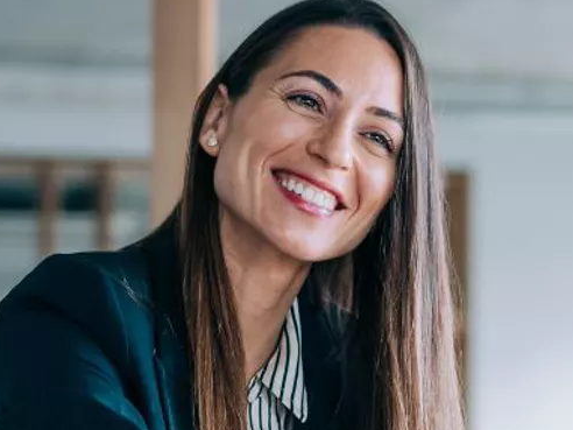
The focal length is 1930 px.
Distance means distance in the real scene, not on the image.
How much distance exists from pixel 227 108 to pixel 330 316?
204 millimetres

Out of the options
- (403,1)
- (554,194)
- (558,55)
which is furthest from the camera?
(554,194)

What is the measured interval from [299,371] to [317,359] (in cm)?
2

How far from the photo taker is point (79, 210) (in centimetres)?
1084

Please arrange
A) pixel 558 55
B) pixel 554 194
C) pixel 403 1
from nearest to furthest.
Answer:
1. pixel 403 1
2. pixel 558 55
3. pixel 554 194

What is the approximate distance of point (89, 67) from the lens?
9.04 meters

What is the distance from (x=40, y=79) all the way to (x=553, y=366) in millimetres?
3202

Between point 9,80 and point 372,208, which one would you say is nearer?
point 372,208

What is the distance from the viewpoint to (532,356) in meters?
10.4

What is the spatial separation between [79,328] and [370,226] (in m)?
0.35

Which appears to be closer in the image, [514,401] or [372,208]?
[372,208]

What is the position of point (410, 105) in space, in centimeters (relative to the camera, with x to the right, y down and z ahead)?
(11, -9, 165)

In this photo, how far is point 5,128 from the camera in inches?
389

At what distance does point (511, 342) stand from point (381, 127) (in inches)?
348

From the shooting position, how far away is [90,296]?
1443 mm

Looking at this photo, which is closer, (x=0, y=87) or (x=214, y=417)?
(x=214, y=417)

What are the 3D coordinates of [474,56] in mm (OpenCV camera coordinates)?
(862, -726, 8824)

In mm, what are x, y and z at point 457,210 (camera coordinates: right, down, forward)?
(918, -25, 10346)

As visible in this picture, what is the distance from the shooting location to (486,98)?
9708mm

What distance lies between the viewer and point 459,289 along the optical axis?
1.91 meters

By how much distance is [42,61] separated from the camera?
893cm

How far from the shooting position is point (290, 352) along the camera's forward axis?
165 centimetres

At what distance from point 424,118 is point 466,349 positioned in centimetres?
875
